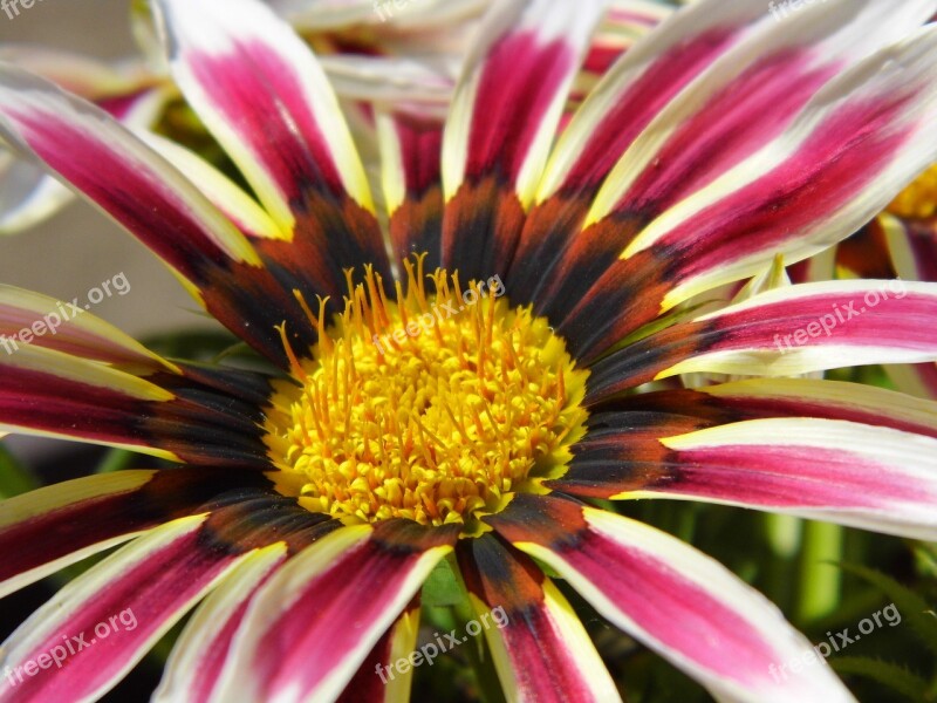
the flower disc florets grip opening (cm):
2.2
